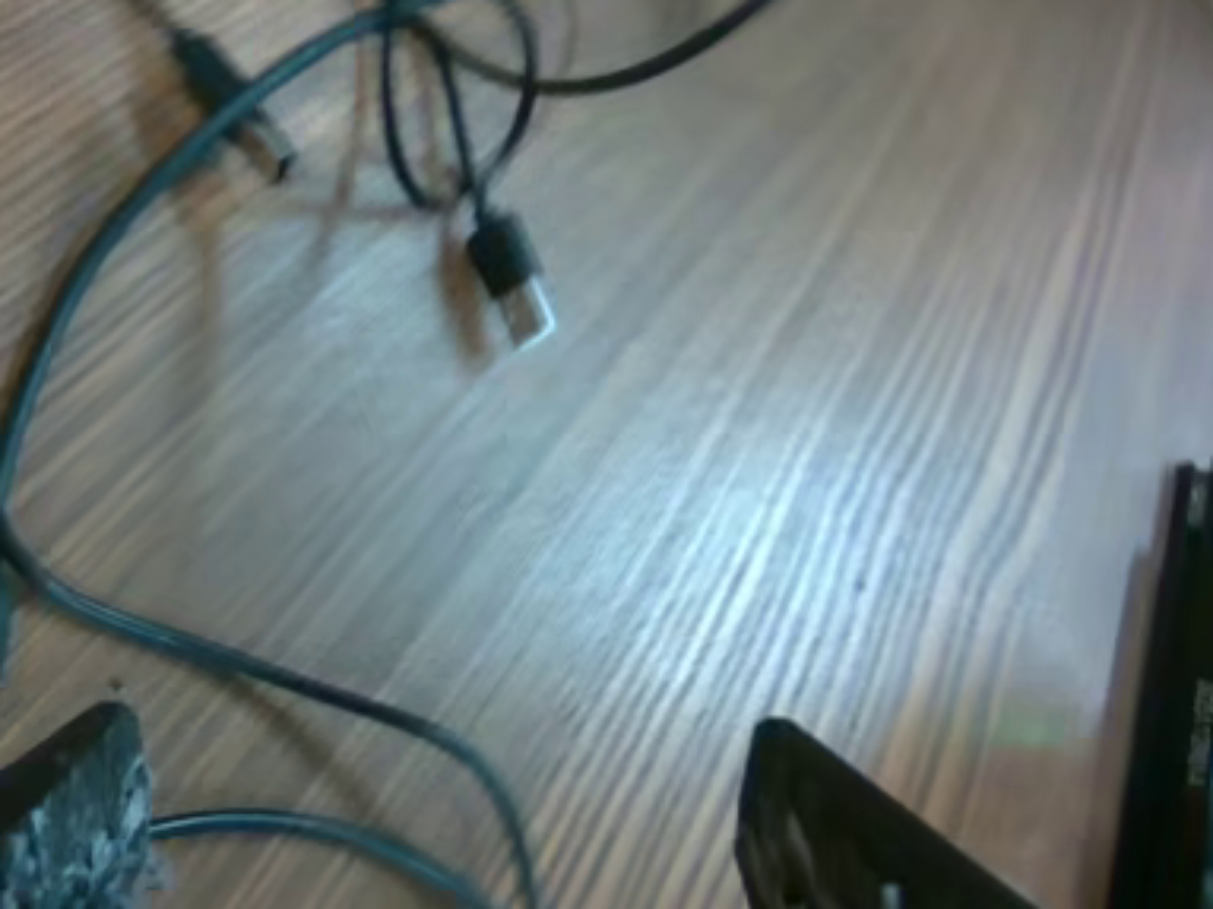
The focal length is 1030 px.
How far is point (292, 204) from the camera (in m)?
0.216
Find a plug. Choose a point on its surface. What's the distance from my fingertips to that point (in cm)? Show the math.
Where the fingertips would meet: at (447, 762), depth ~ 9.5 cm
Plug: at (501, 251), depth ~ 24.0 cm
Forward = object depth - fingertip depth = 24.0 - 9.5 = 14.5 cm
Right of the fingertips ~ 1.1 cm
Down from the fingertips ~ -6.8 cm
Total distance = sqrt(forward**2 + right**2 + down**2) = sqrt(14.5**2 + 1.1**2 + (-6.8)**2) = 16.1 cm
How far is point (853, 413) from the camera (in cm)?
32.0
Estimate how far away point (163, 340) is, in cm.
19.2
